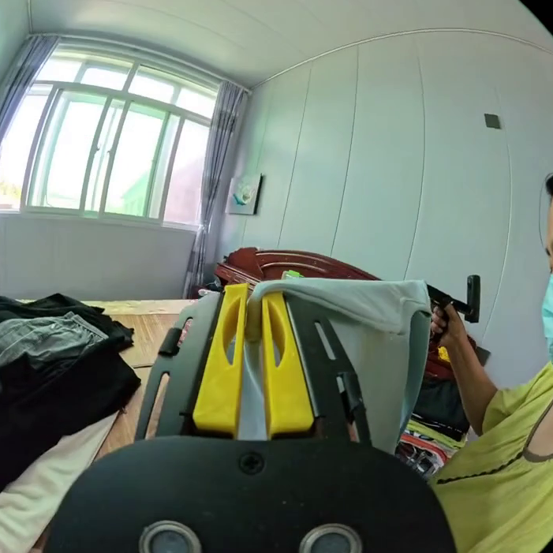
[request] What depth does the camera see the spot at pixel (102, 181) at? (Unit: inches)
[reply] around 84.5 inches
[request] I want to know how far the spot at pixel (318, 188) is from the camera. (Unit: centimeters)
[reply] around 207.0 centimeters
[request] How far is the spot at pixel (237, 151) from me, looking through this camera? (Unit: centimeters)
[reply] around 309.9 centimeters
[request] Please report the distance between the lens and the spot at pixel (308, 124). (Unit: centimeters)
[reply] around 215.1 centimeters
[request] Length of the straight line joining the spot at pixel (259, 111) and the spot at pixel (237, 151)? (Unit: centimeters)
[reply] around 70.2 centimeters
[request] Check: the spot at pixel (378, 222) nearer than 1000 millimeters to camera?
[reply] no
